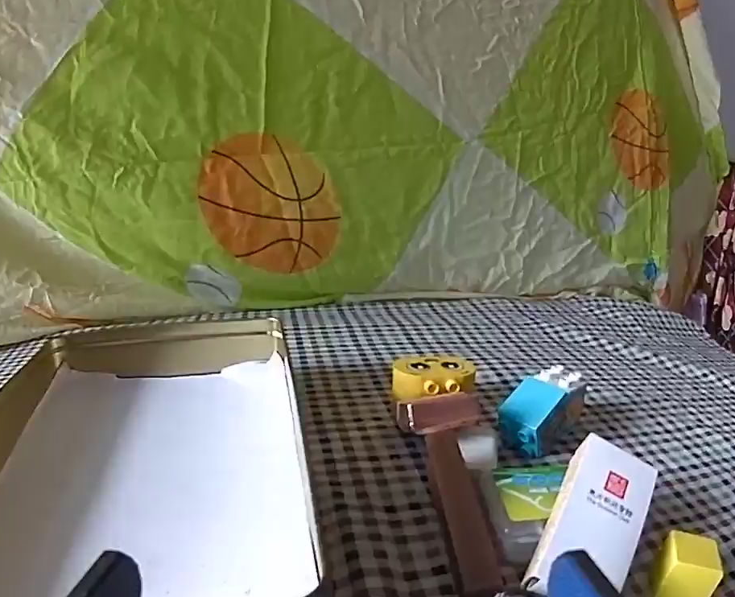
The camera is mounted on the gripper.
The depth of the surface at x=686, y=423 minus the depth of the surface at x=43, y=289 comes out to -13.2 cm.
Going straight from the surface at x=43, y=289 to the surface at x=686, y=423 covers 66.7 cm.
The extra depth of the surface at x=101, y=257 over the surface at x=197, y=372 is 10.5 cm.
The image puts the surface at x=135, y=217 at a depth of 48.5 cm.
